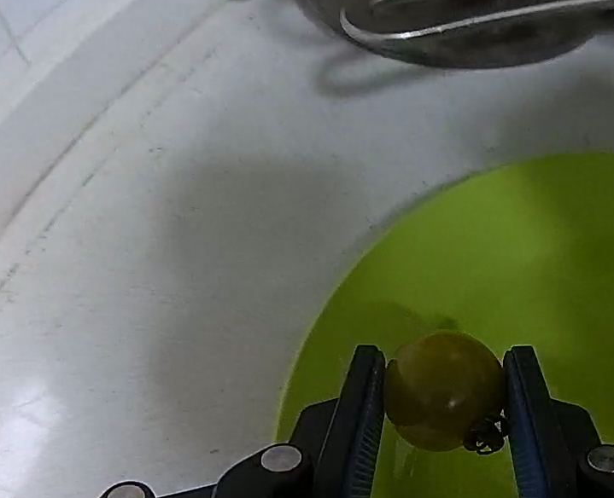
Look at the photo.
the lime-green plate seen at 586,263 depth from viewpoint - 16.3 cm
the small green fruit seen at 442,391 z-depth - 10.1 cm
farther from viewpoint the surface at 295,455 vs the surface at 14,301 - The surface at 14,301
camera depth of the white counter seen at 22,332 - 21.0 cm
the surface at 598,308 distance from lens - 15.7 cm
estimated depth of the surface at 14,336 - 21.0 cm
